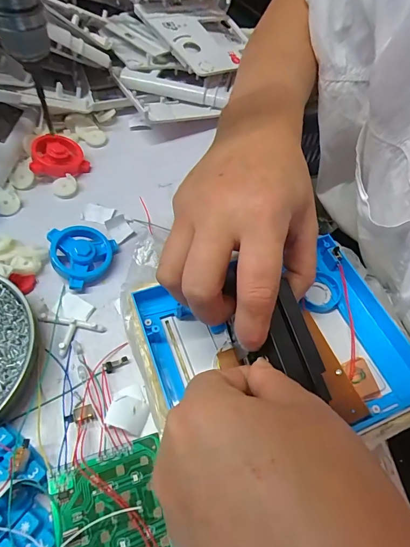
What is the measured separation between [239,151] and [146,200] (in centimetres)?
17.3

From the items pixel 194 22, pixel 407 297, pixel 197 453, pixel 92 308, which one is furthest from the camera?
pixel 194 22

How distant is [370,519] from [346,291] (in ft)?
0.62

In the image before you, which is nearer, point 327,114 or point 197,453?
point 197,453

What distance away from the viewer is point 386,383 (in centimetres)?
23.0

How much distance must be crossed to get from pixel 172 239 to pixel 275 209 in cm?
5.9

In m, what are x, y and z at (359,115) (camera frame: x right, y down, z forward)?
(0.138, -0.141, 0.309)

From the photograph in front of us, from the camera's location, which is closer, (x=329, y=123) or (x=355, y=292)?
(x=355, y=292)

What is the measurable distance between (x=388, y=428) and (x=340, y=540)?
140mm

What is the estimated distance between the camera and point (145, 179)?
14.62 inches

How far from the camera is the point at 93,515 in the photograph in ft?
0.66

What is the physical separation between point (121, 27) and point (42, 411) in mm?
468

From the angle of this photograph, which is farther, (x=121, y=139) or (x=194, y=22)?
(x=194, y=22)

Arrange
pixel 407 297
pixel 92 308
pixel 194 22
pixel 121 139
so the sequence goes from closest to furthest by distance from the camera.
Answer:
pixel 407 297 → pixel 92 308 → pixel 121 139 → pixel 194 22

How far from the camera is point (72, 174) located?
1.162ft

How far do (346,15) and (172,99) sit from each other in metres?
0.21

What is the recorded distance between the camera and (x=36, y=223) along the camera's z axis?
33.0 cm

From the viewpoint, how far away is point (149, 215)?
1.122 ft

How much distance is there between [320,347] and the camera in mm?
233

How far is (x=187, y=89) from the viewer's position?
414mm

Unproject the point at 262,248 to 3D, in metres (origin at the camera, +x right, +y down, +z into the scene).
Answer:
(0.029, -0.012, 0.173)

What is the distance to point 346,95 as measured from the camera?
0.969 ft

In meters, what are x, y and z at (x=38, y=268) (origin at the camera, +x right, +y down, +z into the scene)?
(-0.139, -0.004, 0.295)
